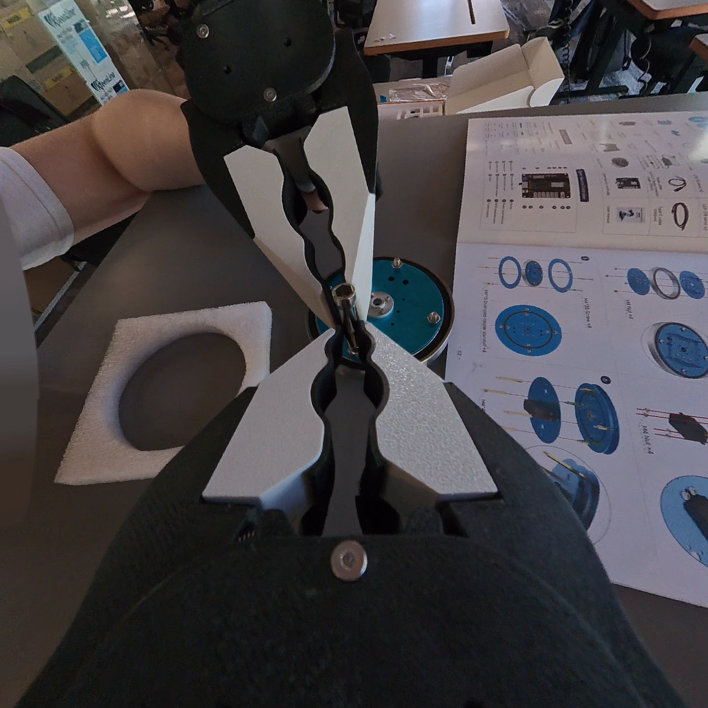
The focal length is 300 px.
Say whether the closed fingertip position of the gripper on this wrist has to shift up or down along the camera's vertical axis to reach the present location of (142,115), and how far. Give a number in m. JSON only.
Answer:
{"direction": "up", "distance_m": 0.214}

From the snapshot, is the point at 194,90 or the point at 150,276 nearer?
the point at 194,90

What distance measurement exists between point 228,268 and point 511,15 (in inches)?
223.67

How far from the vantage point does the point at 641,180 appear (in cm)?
22.9

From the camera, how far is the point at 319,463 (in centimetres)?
7.1

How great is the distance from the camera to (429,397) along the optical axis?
9.1cm

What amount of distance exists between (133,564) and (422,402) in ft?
0.241

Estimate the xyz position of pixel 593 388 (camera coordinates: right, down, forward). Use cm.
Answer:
(13.8, 2.0, 17.2)

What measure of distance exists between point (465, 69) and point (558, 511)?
5.033ft

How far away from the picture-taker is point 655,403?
6.42 inches

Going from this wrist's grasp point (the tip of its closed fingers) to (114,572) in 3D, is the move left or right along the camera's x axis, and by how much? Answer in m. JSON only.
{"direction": "left", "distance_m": 0.040}

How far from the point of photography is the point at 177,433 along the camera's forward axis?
190 mm

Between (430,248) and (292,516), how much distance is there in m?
0.226

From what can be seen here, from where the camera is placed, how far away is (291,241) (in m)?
0.146

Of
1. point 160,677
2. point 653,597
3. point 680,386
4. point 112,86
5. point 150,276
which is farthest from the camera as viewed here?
point 112,86

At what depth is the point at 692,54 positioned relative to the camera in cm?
158.7

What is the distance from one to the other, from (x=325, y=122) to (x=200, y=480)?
6.15 inches

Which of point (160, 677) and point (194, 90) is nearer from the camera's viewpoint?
point (160, 677)

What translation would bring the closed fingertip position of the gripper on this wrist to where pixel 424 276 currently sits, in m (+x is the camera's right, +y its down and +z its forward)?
(0.048, -0.038, 0.043)

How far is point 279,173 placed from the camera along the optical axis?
14.3 centimetres

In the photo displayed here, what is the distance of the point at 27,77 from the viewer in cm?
187.7

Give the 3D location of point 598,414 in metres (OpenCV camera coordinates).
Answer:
(0.135, 0.033, 0.164)

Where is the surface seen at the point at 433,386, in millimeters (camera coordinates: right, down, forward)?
(25, 10, 95)

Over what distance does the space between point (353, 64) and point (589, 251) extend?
0.659 feet

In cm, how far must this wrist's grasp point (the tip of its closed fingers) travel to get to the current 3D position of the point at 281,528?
10.7

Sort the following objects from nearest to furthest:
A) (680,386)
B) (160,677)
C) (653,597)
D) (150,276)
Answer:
(160,677), (653,597), (680,386), (150,276)

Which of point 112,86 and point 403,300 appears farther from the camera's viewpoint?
point 112,86
